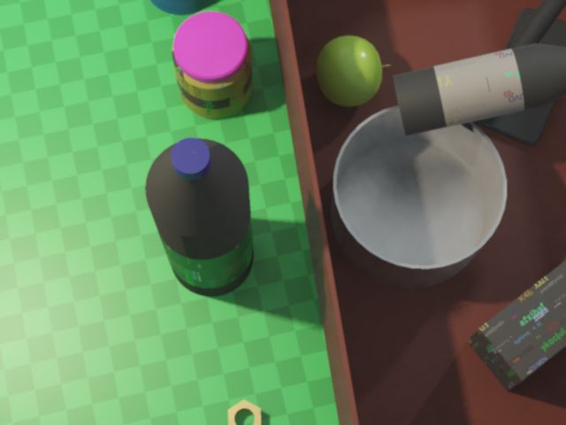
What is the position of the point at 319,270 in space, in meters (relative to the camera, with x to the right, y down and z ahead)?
(0.036, 0.056, 1.067)

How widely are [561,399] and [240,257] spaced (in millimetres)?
360

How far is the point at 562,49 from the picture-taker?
3.404ft

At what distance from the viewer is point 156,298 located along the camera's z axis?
3.746 feet

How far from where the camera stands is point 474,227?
45.64 inches

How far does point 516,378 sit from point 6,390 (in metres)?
0.507

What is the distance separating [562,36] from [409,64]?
0.171 meters

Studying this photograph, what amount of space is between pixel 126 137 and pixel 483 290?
41.4 centimetres

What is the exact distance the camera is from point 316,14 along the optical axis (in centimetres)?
123.4

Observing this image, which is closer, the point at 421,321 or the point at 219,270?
the point at 219,270

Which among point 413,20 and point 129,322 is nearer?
point 129,322

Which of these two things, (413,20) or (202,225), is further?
(413,20)

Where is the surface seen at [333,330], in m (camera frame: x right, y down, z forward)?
(0.046, 0.108, 1.003)

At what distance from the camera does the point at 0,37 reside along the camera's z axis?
48.25 inches

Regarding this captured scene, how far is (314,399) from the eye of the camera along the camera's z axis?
1113 mm

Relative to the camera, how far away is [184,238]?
3.052 feet

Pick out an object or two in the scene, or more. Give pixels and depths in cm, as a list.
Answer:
- pot [422, 190]: 117.1 cm

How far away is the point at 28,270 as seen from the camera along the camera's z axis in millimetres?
1149
